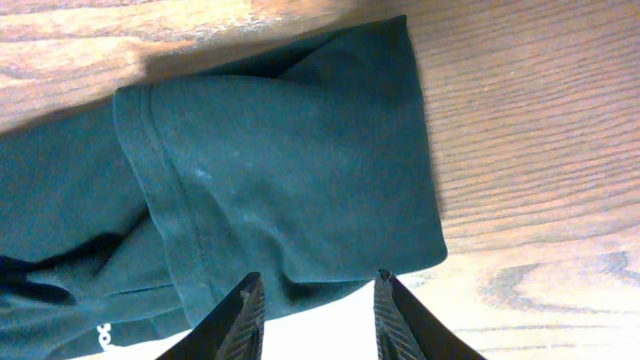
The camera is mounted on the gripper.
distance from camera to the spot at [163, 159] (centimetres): 18.1
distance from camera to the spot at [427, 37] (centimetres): 17.6
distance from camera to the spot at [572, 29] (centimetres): 17.3
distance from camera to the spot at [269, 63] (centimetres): 18.1
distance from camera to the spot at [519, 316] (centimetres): 23.6
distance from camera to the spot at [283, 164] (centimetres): 18.1
